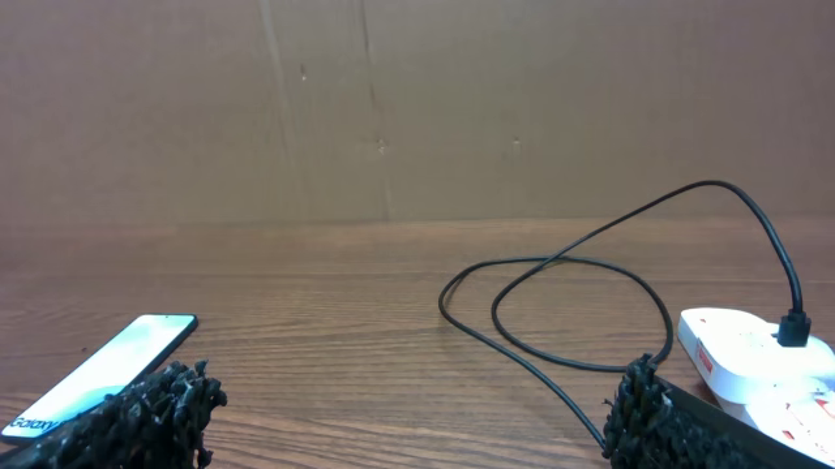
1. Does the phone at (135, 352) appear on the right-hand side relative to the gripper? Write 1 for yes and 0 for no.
0
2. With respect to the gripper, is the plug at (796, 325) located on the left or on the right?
Right.
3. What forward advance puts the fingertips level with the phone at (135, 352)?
About 9.8 inches.
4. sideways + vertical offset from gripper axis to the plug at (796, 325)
9.1 inches right / 3.4 inches down.
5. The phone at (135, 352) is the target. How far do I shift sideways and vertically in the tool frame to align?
10.8 inches left / 8.1 inches down.
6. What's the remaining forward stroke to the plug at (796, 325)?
About 5.5 inches.
